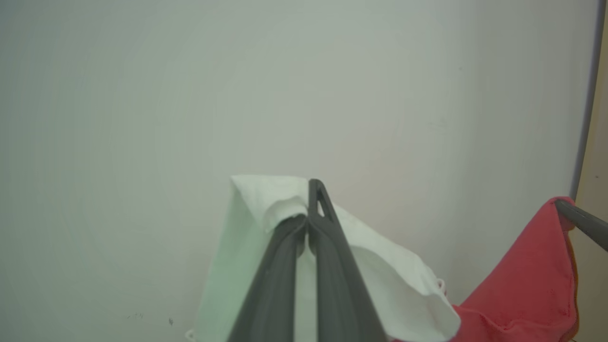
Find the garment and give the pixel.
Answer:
(394,285)

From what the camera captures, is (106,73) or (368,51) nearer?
(106,73)

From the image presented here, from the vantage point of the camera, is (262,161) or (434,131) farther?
(434,131)

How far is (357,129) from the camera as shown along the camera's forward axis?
1.491 feet

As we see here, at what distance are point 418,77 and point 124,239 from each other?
578 mm

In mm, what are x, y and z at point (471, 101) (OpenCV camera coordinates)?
(405, -196, 546)

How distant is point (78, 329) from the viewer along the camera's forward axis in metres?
0.219

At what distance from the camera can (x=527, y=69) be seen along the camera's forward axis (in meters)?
0.572

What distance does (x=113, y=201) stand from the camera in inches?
8.85

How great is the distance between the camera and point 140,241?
240 millimetres

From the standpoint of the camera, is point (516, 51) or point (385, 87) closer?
point (385, 87)

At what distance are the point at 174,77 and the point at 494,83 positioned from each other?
712 millimetres

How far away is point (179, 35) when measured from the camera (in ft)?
1.069

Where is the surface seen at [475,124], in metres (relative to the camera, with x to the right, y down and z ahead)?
(0.424, -0.143, 0.560)

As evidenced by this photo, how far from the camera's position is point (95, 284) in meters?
0.223

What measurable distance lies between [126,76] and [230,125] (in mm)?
155

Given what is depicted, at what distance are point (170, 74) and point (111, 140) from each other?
5.00 inches

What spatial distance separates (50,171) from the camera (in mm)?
203
